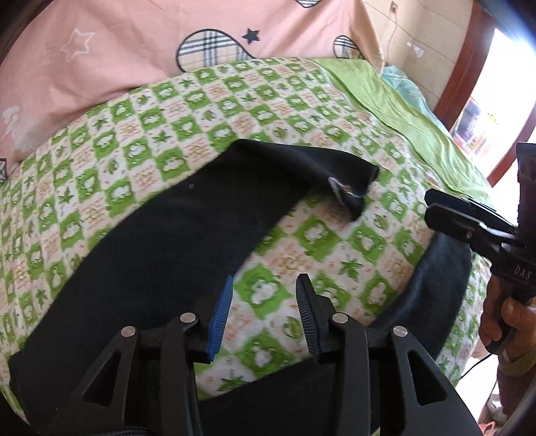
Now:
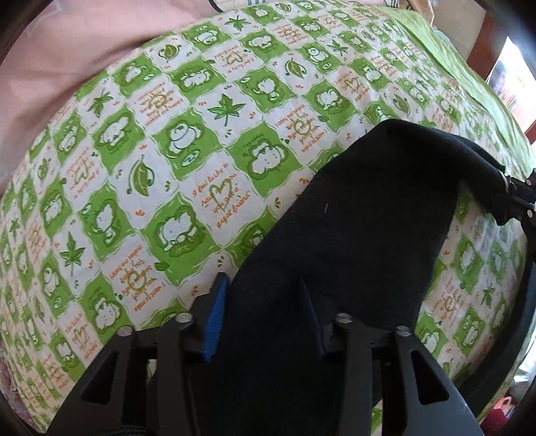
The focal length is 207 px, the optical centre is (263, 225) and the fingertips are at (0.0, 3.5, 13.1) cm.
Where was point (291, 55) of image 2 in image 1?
[211, 106]
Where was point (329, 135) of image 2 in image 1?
[213, 154]
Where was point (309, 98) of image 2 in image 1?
[209, 133]
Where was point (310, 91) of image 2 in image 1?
[211, 129]
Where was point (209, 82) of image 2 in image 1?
[157, 122]
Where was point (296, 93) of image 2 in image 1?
[203, 130]
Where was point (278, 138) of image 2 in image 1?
[182, 154]
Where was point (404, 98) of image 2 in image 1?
[284, 129]
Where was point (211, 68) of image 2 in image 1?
[161, 114]
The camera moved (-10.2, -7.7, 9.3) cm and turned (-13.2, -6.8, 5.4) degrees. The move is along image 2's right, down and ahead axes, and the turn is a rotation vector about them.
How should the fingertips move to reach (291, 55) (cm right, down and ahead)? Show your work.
In image 1: (211, 106)
Lens distortion: too large to triangulate
Estimated depth ≈ 15.1 cm
Right of the camera ≈ 2.8 cm
Down from the camera ≈ -16.7 cm
Offset = (right, down, depth) - fingertips = (2.8, -16.7, 15.1) - (0.0, 3.5, 13.1) = (2.8, -20.2, 2.0) cm
Between the fingers? no
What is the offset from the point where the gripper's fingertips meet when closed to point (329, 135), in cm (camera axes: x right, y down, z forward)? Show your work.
In image 1: (213, 154)
Lens distortion: too large to triangulate
Estimated depth ≈ 14.6 cm
Right of the camera ≈ 5.2 cm
Down from the camera ≈ -7.0 cm
Offset = (right, down, depth) - fingertips = (5.2, -7.0, 14.6) - (0.0, 3.5, 13.1) = (5.2, -10.5, 1.5) cm
Between the fingers? no
